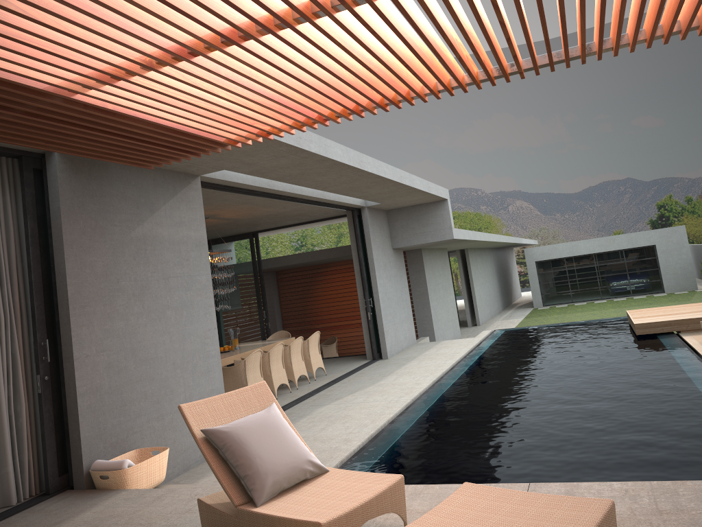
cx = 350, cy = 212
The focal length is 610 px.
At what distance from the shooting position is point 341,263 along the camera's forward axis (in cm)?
1812

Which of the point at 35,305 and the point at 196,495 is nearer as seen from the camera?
the point at 196,495

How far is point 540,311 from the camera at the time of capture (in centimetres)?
2616

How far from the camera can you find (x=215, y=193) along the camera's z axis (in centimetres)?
894

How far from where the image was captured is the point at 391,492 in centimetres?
334

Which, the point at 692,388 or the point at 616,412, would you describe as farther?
the point at 692,388

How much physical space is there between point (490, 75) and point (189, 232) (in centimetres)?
412

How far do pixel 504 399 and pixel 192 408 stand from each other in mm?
5015

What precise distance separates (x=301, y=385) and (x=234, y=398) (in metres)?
7.07

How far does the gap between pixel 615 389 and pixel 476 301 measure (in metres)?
16.1

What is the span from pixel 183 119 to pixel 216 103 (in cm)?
50

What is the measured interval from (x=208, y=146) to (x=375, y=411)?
4.35 m

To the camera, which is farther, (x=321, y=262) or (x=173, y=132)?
(x=321, y=262)

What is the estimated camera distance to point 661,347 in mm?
9659

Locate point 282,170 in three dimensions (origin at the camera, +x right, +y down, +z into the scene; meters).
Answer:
(-0.90, -0.55, 7.91)

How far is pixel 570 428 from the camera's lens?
235 inches

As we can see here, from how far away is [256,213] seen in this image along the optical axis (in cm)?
1165

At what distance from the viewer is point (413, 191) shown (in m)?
11.7

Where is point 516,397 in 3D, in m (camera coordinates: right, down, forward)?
(2.08, 2.32, 7.61)

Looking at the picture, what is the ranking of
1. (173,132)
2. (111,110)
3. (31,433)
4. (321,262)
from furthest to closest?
(321,262) > (31,433) > (173,132) > (111,110)

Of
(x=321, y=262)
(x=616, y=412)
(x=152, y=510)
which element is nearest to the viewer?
(x=152, y=510)

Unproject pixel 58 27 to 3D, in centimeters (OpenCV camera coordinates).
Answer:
(-138, -87, 285)

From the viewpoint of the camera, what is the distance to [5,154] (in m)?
5.27
